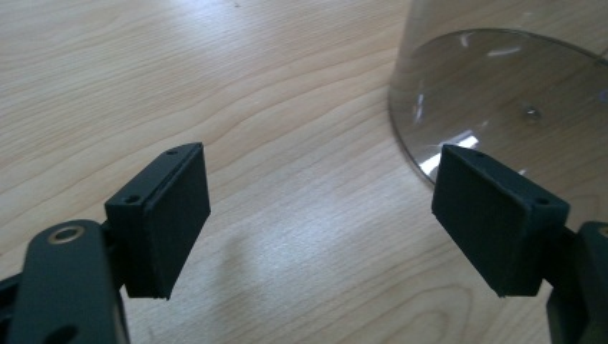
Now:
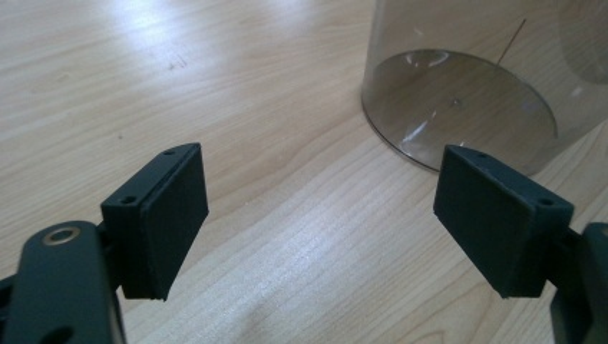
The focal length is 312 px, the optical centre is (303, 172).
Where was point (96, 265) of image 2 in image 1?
on the gripper
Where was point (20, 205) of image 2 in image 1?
[149, 53]
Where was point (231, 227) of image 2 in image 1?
[359, 86]
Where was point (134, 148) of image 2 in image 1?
[251, 15]
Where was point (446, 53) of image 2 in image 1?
moved
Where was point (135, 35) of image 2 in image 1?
out of view
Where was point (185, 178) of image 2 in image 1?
on the gripper
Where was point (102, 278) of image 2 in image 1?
on the gripper
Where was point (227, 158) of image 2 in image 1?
[347, 30]
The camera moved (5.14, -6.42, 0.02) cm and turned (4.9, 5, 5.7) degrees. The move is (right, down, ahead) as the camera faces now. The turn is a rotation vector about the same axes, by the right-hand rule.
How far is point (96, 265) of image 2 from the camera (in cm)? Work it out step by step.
Same point in image 1: it moves with the camera, so can't triangulate
Depth ≈ 5.8 cm
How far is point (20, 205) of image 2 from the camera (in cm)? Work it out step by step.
Same point in image 1: (149, 53)
Lens distortion: small
With the camera's turn undone = (149, 53) rotated by (-4.9, -5, -5.7) degrees = (108, 95)
Disparity in y = 95 − 205 = -110 px
Pixels from centre = 95 − 172 = -77 px
Depth = (focal length × move down − pixels from centre × move ahead) / disparity = (312 × (-6.42) − (-77) × 0.02) / (-110) = (-2003.04 − (-1.54)) / (-110) = -2001.5 / (-110) = 18.2 cm
